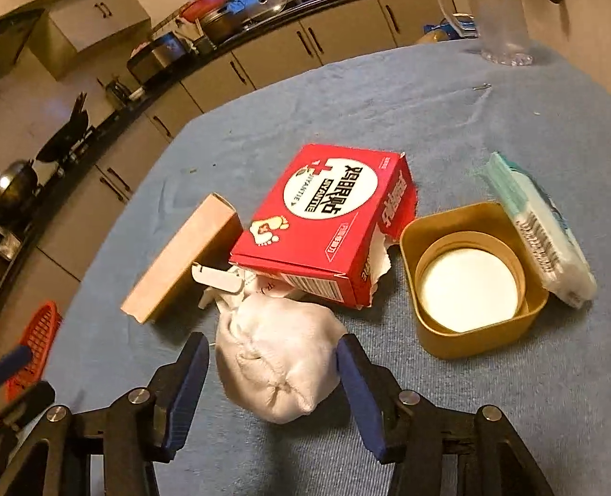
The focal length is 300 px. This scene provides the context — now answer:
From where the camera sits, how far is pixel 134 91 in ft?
4.650

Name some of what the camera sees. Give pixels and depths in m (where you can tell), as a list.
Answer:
- gold tin [468, 282]: 0.135 m
- white crumpled wad [277, 363]: 0.099 m
- torn red box [325, 219]: 0.154 m
- blue tablecloth [548, 379]
- teal-white packet [540, 234]
- tan carton [186, 258]: 0.178 m

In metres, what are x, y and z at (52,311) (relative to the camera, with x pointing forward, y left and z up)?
(0.295, 0.357, -0.088)

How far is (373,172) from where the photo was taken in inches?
6.72

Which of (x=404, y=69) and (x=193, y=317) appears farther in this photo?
(x=404, y=69)

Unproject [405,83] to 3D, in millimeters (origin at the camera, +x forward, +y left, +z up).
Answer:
(298, -124, 197)

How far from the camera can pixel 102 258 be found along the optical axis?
32.5 cm

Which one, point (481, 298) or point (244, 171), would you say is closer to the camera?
point (481, 298)

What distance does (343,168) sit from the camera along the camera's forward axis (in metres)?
0.181

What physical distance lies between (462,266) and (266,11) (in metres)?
1.961

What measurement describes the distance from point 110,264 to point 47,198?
0.868 m

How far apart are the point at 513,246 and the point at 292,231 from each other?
0.118 m

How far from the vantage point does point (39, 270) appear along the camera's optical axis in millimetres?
627

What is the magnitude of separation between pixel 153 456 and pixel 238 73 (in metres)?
1.559

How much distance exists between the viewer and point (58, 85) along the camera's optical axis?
3.414 ft

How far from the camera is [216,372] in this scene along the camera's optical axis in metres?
0.159

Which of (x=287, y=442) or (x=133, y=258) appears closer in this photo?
(x=287, y=442)

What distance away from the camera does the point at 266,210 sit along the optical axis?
0.175 m
